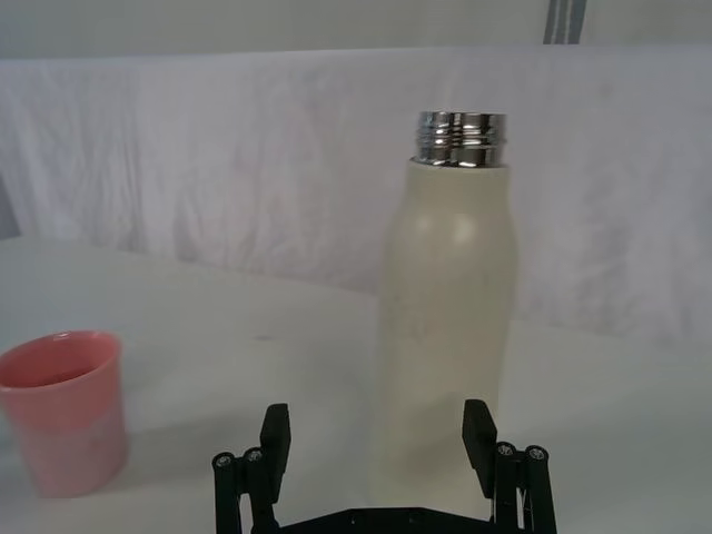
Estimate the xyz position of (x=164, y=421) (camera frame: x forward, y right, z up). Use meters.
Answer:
(0.331, -0.149, -0.112)

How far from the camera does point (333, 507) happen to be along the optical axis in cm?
26.3

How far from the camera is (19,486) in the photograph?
0.269 meters

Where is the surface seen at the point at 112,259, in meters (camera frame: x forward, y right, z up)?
(0.698, -0.396, 0.023)

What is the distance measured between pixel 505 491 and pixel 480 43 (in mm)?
752

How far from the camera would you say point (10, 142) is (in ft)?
2.748

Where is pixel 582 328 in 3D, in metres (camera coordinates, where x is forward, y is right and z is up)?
(0.553, 0.282, -0.069)

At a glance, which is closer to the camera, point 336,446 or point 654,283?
point 336,446

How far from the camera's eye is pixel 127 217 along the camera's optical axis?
0.783 metres

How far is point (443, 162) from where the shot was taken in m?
0.187

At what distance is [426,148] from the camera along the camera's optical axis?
19.2 cm

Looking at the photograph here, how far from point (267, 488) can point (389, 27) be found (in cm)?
81.2

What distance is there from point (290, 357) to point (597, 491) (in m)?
0.270

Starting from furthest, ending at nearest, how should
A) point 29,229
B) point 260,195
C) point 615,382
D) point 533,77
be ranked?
1. point 29,229
2. point 260,195
3. point 533,77
4. point 615,382

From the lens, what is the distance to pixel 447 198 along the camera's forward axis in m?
0.186

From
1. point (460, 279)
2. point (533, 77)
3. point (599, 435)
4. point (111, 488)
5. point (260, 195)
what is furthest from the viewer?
point (260, 195)

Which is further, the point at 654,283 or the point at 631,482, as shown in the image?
the point at 654,283

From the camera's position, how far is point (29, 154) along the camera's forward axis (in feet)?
2.720

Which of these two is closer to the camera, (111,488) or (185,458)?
(111,488)

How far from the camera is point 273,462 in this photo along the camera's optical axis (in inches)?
5.87

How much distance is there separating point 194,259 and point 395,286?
0.632 meters

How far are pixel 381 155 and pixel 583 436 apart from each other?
406 millimetres

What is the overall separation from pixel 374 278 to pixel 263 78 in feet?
1.069
